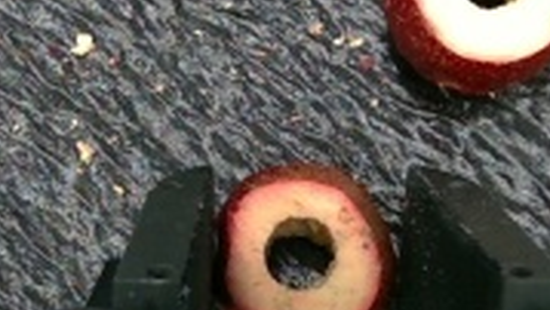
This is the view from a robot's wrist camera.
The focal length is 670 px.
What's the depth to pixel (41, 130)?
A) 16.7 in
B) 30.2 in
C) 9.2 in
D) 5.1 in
D)
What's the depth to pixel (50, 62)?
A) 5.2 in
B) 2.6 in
A)
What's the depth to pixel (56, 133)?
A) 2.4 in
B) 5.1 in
B)
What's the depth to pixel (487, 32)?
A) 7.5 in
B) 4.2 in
B)
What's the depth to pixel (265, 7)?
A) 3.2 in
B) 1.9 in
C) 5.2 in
C)
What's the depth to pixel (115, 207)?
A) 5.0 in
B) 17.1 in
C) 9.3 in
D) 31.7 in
A)
